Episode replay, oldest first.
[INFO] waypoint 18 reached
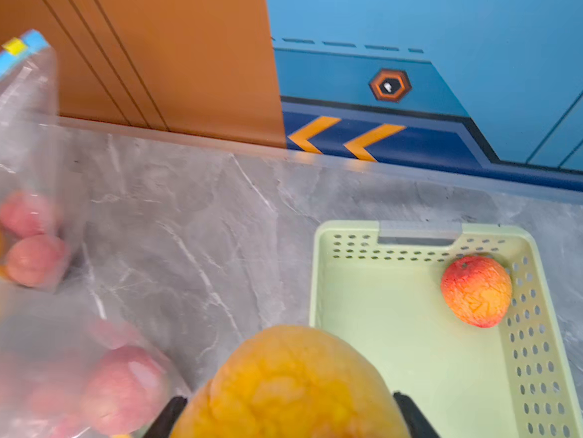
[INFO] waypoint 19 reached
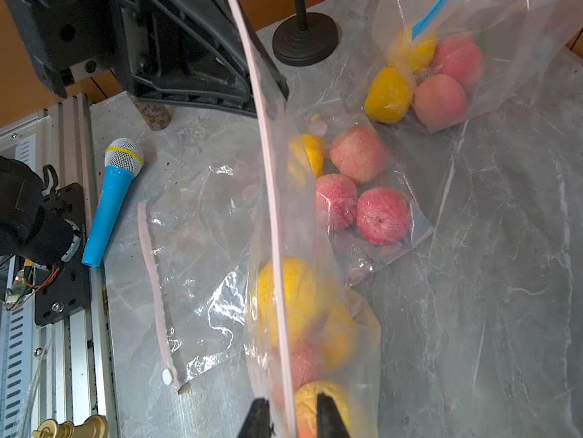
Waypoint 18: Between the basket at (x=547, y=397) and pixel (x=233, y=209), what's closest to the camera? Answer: The closer one is the basket at (x=547, y=397).
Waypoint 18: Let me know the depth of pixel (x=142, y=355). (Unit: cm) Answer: Somewhere near 28.4cm.
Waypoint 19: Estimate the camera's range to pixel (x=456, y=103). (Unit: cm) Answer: The camera is 41.2cm from pixel (x=456, y=103).
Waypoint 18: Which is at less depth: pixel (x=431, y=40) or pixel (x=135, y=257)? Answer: The closer one is pixel (x=431, y=40).
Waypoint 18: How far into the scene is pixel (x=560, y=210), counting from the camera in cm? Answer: 41.6cm or so.
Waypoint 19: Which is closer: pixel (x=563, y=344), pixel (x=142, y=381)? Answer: Pixel (x=563, y=344) is nearer the lens.
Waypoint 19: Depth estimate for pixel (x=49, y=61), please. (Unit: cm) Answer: Depth: 14.1cm.
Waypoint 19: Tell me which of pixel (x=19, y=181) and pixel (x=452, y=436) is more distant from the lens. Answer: Pixel (x=19, y=181) is further away.
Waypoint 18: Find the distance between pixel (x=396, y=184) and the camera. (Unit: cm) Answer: Estimated at 45.5cm.
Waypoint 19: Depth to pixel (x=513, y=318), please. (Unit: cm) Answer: About 33.5cm from the camera.
